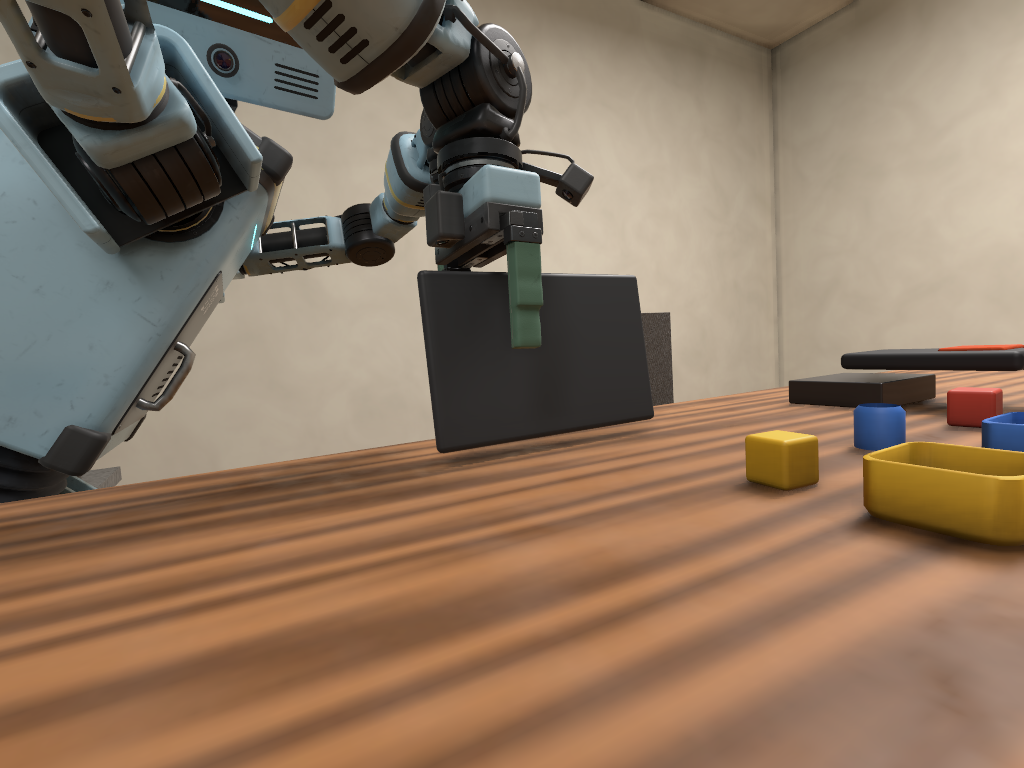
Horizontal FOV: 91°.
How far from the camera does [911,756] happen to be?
0.333 ft

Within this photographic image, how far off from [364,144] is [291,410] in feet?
4.709

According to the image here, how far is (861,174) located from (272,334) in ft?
13.757

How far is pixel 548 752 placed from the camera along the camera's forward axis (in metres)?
0.108

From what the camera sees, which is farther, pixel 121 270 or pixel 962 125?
pixel 962 125

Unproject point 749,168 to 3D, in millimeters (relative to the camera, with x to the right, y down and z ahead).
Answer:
(1963, -1781, 4178)

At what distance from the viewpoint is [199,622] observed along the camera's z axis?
6.79 inches

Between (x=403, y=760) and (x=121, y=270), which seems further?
(x=121, y=270)

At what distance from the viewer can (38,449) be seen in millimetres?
540

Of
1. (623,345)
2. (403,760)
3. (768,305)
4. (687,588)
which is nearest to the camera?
(403,760)

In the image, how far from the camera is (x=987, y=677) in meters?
0.123

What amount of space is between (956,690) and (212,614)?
0.218 meters

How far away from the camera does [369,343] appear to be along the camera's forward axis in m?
2.703

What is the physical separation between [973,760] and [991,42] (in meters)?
4.642

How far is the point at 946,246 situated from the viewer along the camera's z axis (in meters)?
3.358

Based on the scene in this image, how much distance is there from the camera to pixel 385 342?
108.07 inches

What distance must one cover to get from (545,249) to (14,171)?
287.3cm

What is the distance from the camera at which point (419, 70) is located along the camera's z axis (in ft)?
1.243

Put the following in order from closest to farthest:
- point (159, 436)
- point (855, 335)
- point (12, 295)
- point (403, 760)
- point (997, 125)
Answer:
point (403, 760), point (12, 295), point (159, 436), point (997, 125), point (855, 335)

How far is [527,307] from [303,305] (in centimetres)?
244.5

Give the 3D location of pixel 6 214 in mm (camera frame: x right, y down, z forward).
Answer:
(-522, -175, 522)

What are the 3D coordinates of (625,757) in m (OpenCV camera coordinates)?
(0.024, 0.078, 0.106)

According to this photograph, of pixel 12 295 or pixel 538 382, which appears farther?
pixel 12 295
